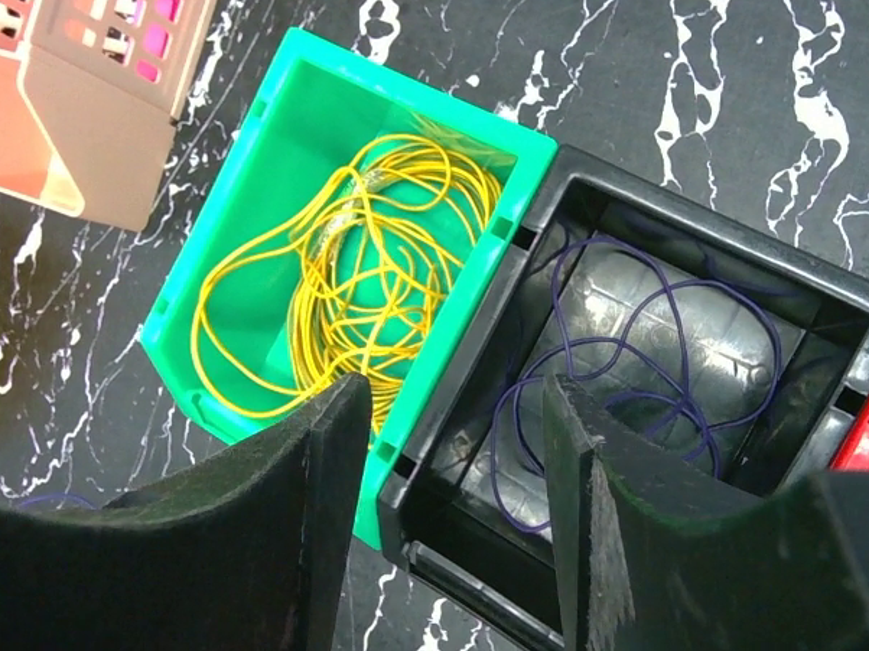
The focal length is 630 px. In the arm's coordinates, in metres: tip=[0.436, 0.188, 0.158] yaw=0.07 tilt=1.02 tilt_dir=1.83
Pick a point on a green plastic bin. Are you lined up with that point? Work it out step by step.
Green plastic bin: at (332, 101)
Going straight down, the gripper lands at: (555, 387)
Error right in the picture ≈ -0.078 m
Error up in the picture ≈ 0.117 m
Picture right, in the arm's axes = (cos(yaw), sin(yaw)) = (cos(0.07), sin(0.07)) = (0.998, 0.070)
Picture up, in the arm's axes = (-sin(yaw), cos(yaw)) = (-0.070, 0.998)
Move = error right * picture right + error up * picture up = -0.078 * (0.998, 0.070) + 0.117 * (-0.070, 0.998) = (-0.086, 0.111) m
Target = tip + move = (0.436, 0.188) + (-0.086, 0.111) = (0.350, 0.299) m
Length of the move = sqrt((-0.086)^2 + 0.111^2) = 0.140 m
Lined up (within 0.02 m)? 0.140 >= 0.02, so no
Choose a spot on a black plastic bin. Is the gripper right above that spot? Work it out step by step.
Black plastic bin: at (842, 318)
Going straight down, the gripper lands at: (555, 387)
Error right in the picture ≈ 0.105 m
Error up in the picture ≈ 0.021 m
Picture right, in the arm's axes = (cos(yaw), sin(yaw)) = (cos(0.07), sin(0.07)) = (0.998, 0.070)
Picture up, in the arm's axes = (-sin(yaw), cos(yaw)) = (-0.070, 0.998)
Move = error right * picture right + error up * picture up = 0.105 * (0.998, 0.070) + 0.021 * (-0.070, 0.998) = (0.103, 0.028) m
Target = tip + move = (0.436, 0.188) + (0.103, 0.028) = (0.539, 0.216) m
Length of the move = sqrt(0.103^2 + 0.028^2) = 0.107 m
Lined up (within 0.02 m)? 0.107 >= 0.02, so no
